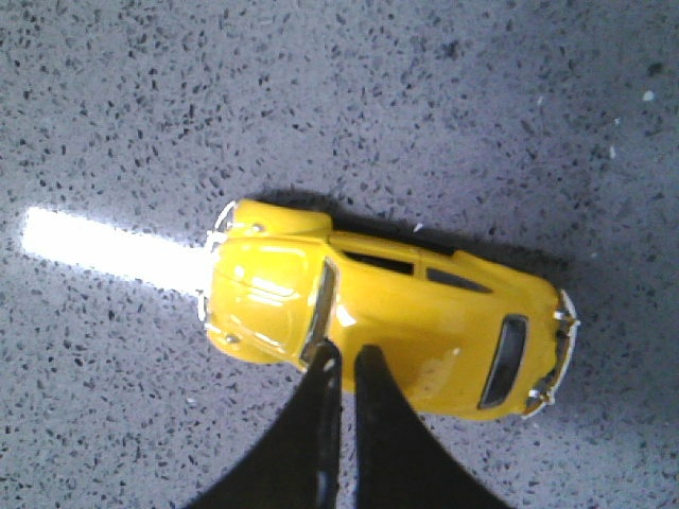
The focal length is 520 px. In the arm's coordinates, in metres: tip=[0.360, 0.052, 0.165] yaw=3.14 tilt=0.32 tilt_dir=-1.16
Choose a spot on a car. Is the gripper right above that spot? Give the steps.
Car: pixel (474, 333)
Spot straight below the gripper: (367, 324)
Error right in the image ~ 0.031 m
Error up in the image ~ 0.006 m
Image right, in the arm's axes = (cos(yaw), sin(yaw)) = (cos(3.14), sin(3.14)) = (-1.000, 0.002)
Image up, in the arm's axes = (-sin(yaw), cos(yaw)) = (-0.002, -1.000)
Move = error right * image right + error up * image up = 0.031 * (-1.000, 0.002) + 0.006 * (-0.002, -1.000) = (-0.031, -0.006) m
New position = tip + move = (0.360, 0.052) + (-0.031, -0.006) = (0.329, 0.046) m
Distance to move = sqrt((-0.031)**2 + (-0.006)**2) = 0.032 m
Lined up (within 0.02 m)? 0.032 >= 0.02, so no
